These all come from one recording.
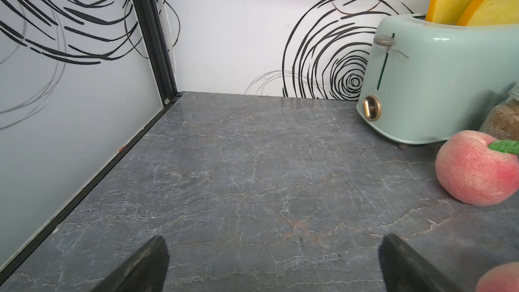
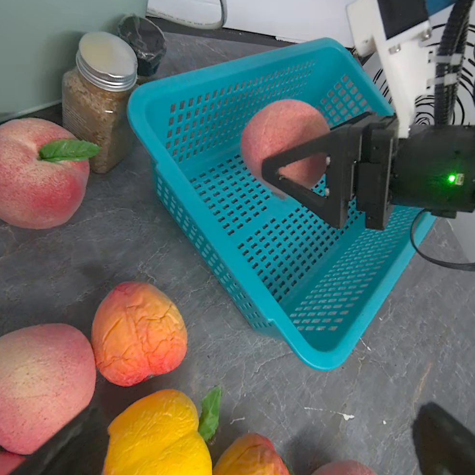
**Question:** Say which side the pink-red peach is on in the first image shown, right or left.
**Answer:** Right

